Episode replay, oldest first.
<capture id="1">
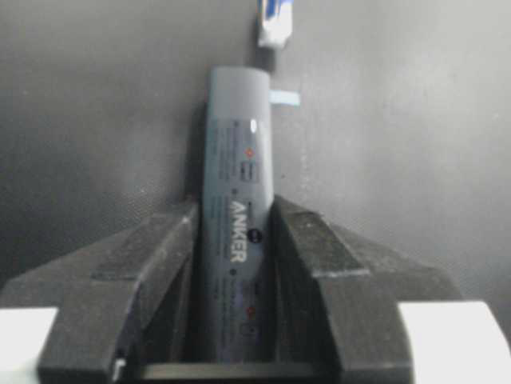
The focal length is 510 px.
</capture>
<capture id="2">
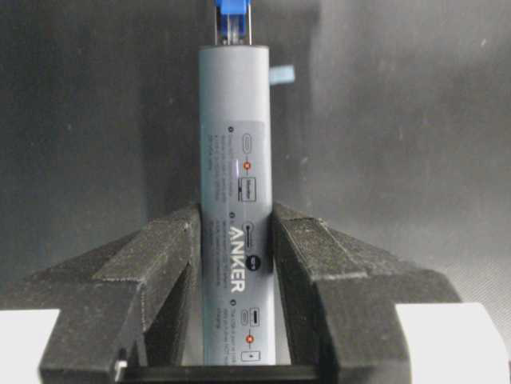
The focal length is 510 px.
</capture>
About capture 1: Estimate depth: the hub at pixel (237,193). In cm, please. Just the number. 14.7
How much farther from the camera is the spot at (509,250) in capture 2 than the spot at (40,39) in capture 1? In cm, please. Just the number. 2.6
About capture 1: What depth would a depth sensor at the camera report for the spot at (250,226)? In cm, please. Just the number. 14.4
